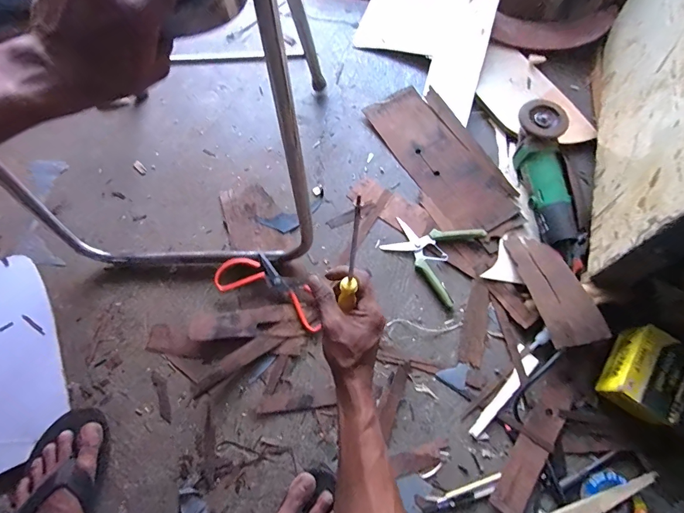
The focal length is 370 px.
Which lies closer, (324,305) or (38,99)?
(38,99)

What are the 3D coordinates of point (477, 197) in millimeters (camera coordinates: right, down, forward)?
(258, -113, 699)

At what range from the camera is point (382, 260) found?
2.169ft

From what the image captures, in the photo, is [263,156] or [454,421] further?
[263,156]

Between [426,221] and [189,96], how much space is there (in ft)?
1.973

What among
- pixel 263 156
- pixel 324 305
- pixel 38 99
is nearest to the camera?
pixel 38 99

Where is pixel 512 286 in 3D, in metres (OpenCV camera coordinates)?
(0.291, 0.051, 0.627)

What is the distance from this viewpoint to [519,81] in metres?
0.788

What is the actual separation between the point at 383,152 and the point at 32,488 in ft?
2.573

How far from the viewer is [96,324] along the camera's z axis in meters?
0.635

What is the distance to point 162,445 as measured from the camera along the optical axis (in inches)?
22.13

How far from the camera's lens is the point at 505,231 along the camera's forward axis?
2.174ft

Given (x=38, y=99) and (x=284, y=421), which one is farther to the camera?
(x=284, y=421)

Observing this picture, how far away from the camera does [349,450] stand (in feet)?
1.251

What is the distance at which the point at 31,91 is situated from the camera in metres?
0.265

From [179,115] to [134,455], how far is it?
26.02 inches

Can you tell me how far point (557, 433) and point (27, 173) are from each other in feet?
3.499

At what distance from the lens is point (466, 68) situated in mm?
798

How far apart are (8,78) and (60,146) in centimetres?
62.4

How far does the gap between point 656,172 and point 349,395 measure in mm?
485

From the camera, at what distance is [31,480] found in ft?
1.694

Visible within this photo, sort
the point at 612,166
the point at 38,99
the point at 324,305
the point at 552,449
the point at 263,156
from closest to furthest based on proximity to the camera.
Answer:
the point at 38,99
the point at 324,305
the point at 552,449
the point at 612,166
the point at 263,156

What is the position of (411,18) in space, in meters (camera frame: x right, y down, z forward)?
(0.163, -0.555, 0.858)
